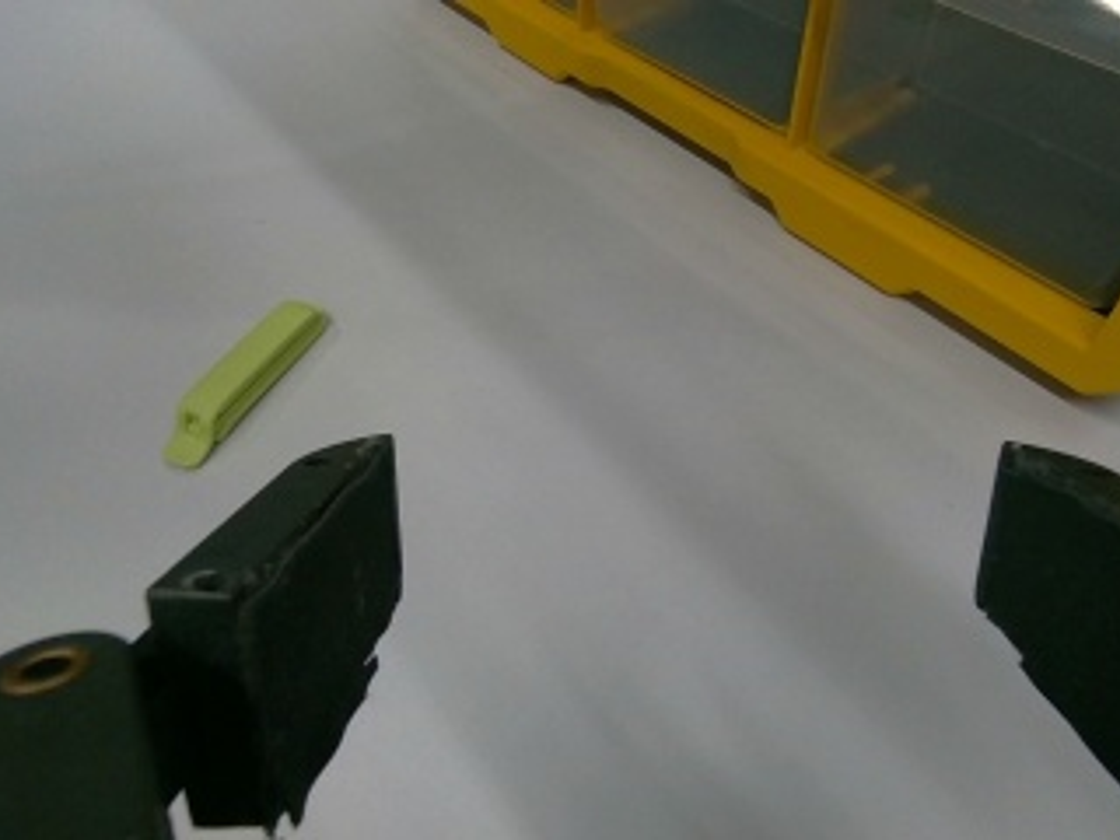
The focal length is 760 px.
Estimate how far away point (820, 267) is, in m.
0.271
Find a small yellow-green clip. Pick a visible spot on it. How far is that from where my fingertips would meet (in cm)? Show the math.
Where the fingertips would meet: at (675, 464), depth ≈ 11.2 cm
Small yellow-green clip: at (222, 397), depth ≈ 22.7 cm
Forward = object depth − fingertip depth = 22.7 − 11.2 = 11.5 cm
Right of the fingertips ≈ -12.6 cm
Down from the fingertips ≈ -1.3 cm
Total distance = √(forward² + right² + down²) = √(11.5² + (-12.6)² + (-1.3)²) = 17.1 cm
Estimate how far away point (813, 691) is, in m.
0.177
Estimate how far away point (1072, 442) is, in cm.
21.9
